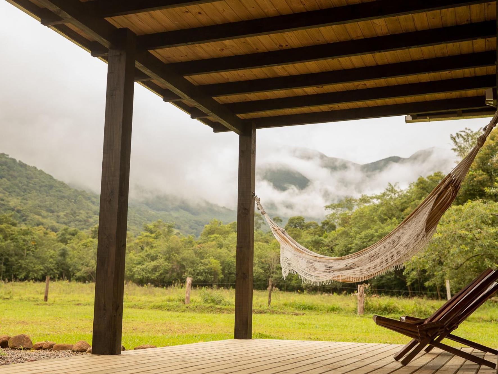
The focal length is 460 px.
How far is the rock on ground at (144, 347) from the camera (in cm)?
450.8
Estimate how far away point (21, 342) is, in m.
4.613
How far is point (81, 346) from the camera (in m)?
4.066
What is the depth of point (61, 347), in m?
4.453
